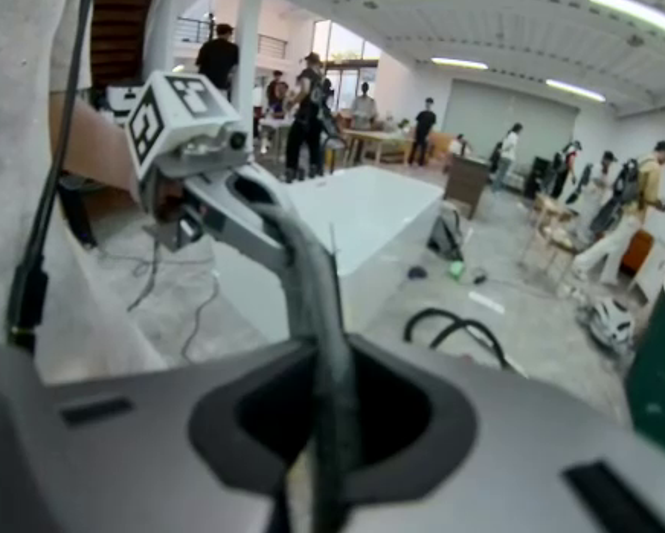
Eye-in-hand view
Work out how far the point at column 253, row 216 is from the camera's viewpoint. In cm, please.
I'd estimate 17.8 cm.
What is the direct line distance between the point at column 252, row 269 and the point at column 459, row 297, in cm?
That's roughly 138.6 cm.
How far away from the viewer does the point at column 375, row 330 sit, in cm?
It's roughly 126.1 cm from the lens.
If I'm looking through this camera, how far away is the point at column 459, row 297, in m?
1.523 m or so.
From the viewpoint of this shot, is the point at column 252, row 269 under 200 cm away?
Yep.
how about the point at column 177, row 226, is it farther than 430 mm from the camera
Nope.
